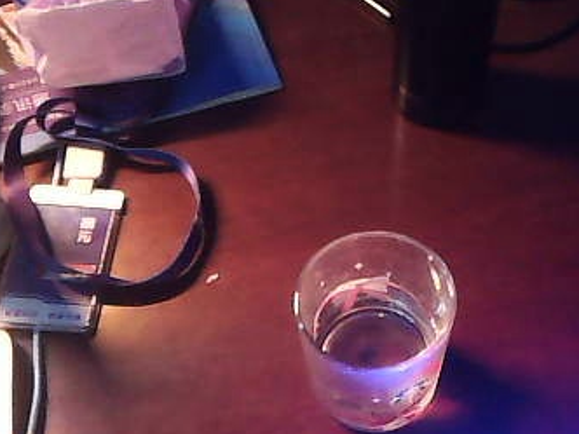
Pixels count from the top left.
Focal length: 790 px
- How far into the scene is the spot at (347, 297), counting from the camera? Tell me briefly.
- Roughly 16.4 inches from the viewpoint.
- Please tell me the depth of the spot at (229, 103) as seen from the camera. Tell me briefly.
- Looks like 22.9 inches.
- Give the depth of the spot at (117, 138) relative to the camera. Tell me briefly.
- Close to 22.2 inches.
